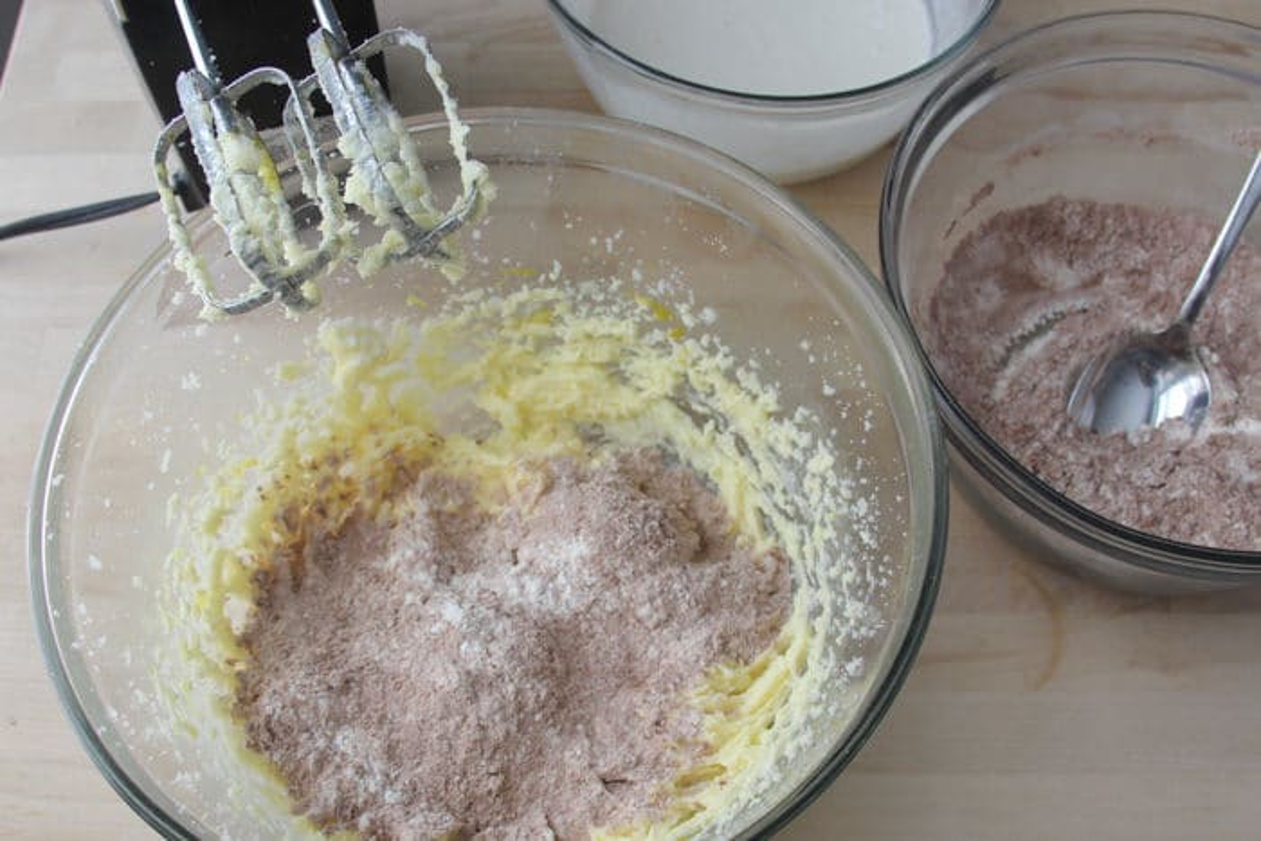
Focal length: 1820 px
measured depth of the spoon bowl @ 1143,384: 23 inches
